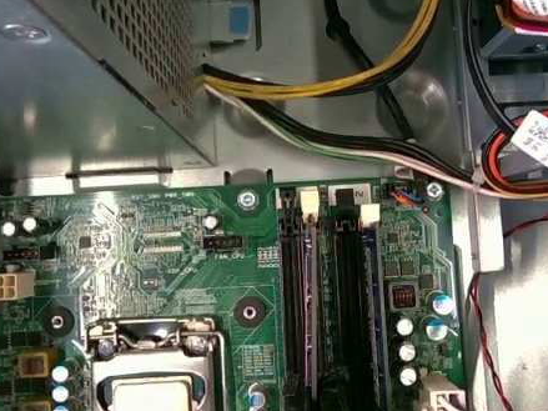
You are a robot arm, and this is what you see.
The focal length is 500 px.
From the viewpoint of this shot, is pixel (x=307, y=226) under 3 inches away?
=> Nope
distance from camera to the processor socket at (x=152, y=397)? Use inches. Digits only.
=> 7.3
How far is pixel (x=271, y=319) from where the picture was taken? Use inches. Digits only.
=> 7.5
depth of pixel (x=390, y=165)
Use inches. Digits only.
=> 7.7
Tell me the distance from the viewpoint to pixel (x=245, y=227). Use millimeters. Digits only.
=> 193
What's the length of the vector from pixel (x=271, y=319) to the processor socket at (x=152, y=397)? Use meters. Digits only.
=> 0.053
